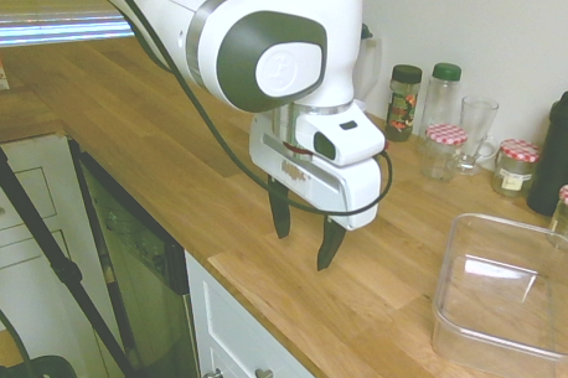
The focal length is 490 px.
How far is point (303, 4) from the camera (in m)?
0.419
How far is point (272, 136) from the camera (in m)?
0.591
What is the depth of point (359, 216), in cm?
53.1
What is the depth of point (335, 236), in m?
0.594
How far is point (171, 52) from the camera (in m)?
0.442
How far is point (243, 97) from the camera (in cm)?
41.4
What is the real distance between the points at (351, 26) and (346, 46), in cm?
1.8
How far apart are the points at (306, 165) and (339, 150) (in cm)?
8.4
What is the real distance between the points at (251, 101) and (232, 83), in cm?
2.1
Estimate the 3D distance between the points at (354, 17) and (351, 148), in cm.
12.0
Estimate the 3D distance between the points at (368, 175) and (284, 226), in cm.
19.4
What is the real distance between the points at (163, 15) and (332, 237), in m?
0.288
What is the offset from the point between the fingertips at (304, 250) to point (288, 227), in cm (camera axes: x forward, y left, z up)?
1.4, 2.4, 3.3
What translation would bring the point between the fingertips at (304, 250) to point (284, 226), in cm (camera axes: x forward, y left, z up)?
0.7, 2.8, 3.4
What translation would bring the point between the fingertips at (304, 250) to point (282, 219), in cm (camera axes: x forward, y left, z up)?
-0.3, 3.0, 4.2
